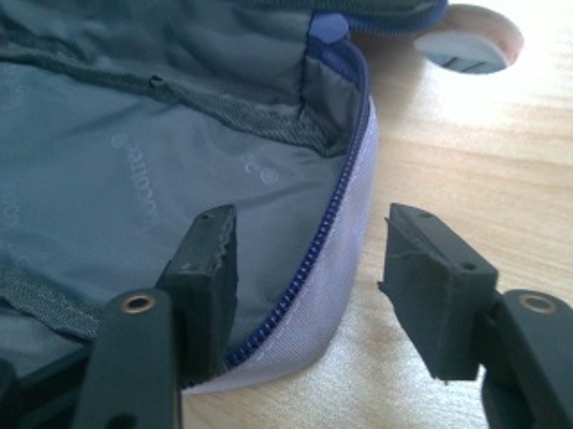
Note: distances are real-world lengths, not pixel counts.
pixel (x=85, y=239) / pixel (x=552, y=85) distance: 194 millimetres
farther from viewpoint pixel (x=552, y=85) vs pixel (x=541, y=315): pixel (x=552, y=85)
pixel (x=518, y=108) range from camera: 162 millimetres
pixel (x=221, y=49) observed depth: 158 millimetres
